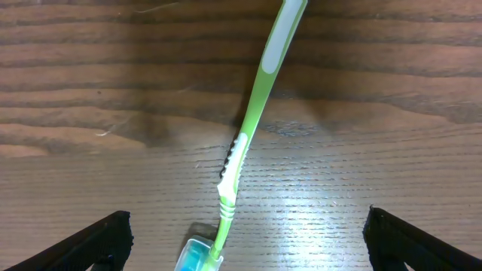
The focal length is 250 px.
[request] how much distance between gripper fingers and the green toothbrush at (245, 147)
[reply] 4.0cm
